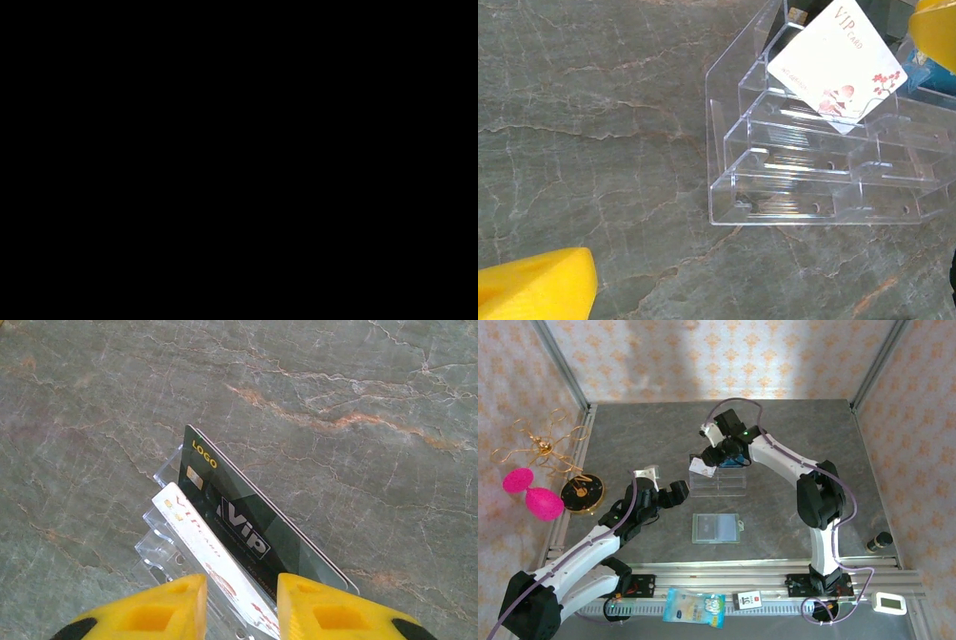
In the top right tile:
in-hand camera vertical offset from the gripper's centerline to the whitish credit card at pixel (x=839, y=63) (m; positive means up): 0.013
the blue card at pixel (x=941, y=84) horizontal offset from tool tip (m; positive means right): 0.121
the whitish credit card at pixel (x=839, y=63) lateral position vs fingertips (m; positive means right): 0.037
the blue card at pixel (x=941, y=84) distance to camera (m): 0.265
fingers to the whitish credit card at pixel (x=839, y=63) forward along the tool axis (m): 0.131
